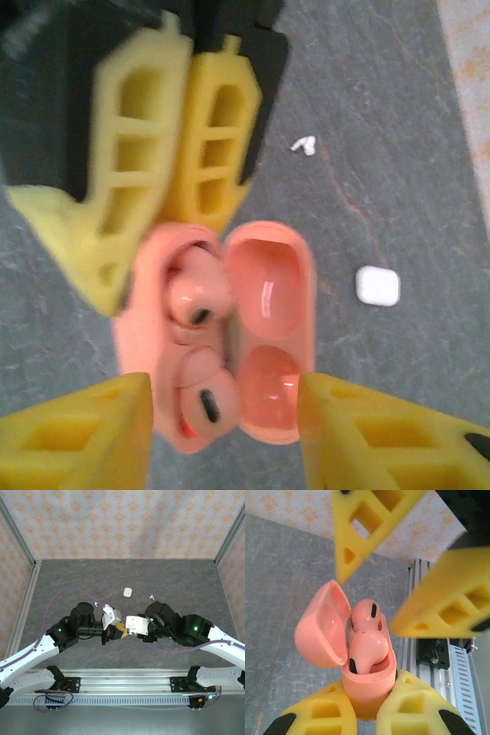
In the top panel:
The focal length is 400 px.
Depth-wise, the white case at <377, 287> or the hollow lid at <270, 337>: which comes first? It's the hollow lid.
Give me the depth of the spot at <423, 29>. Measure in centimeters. It's roughly 66.4 cm from the lens.
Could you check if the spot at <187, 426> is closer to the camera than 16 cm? Yep
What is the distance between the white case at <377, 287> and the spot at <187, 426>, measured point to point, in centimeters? Best guess: 40.9 cm.
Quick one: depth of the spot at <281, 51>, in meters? It's roughly 0.095 m from the lens.
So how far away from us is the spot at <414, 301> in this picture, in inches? 20.7 in from the camera.
